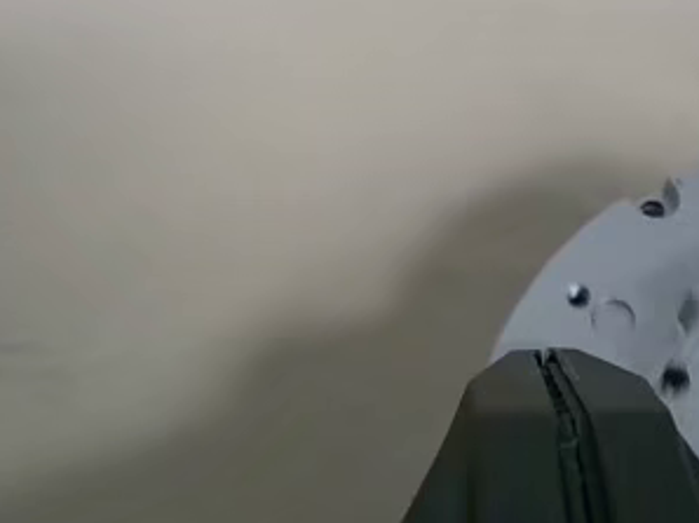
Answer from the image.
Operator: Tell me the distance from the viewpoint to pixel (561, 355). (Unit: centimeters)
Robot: 9.0 cm.
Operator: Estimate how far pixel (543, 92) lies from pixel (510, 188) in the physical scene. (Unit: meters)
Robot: 0.022 m.
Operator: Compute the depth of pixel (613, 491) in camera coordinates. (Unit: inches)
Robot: 2.5 in.
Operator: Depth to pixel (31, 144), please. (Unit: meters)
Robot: 0.130 m.
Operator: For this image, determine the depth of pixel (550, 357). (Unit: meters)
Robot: 0.090 m.
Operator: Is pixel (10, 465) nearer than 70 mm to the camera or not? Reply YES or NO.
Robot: NO.
